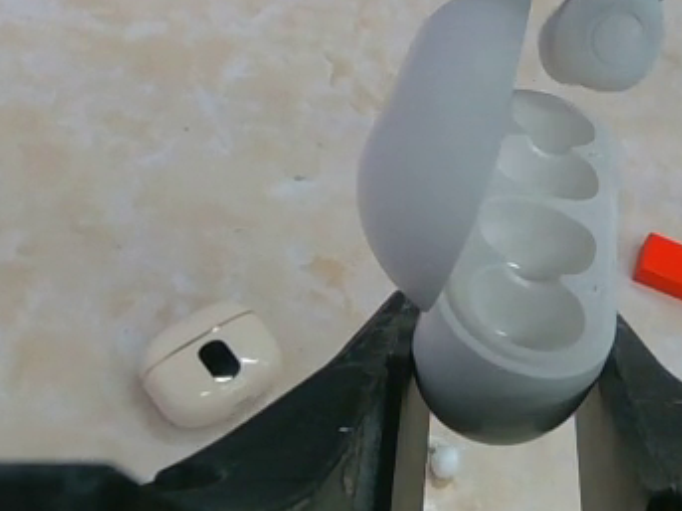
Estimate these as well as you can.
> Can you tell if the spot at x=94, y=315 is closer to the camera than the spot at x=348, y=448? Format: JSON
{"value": false}
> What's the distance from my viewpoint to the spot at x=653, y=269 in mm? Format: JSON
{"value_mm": 425}
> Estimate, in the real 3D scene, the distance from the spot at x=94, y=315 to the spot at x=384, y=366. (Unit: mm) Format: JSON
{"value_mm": 314}
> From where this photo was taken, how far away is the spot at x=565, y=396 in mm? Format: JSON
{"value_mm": 101}
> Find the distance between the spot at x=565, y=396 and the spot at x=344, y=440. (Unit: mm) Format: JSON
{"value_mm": 30}
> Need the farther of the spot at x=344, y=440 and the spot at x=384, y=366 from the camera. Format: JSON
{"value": "spot at x=384, y=366"}
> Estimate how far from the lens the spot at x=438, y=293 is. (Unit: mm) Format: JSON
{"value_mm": 103}
